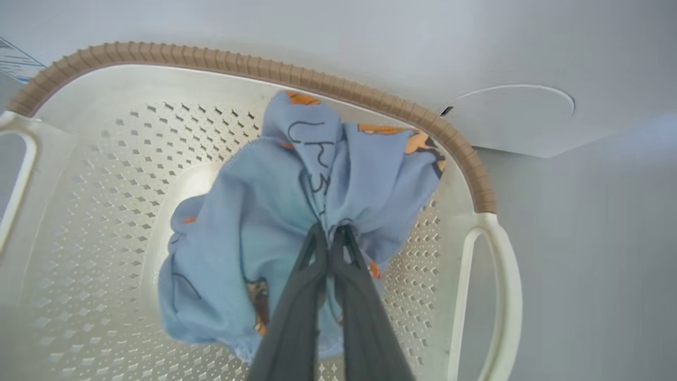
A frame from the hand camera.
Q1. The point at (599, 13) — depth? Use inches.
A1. Approx. 4.7 inches.

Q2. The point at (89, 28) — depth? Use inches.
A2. Approx. 6.0 inches.

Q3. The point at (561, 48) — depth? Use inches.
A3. Approx. 5.7 inches.

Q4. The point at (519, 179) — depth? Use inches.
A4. Approx. 12.2 inches.

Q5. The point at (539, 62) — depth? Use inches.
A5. Approx. 6.2 inches.

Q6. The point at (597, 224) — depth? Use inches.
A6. Approx. 12.0 inches.

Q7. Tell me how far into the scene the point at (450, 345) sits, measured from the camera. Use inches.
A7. Approx. 5.7 inches.

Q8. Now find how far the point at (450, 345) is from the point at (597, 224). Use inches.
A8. Approx. 11.9 inches.

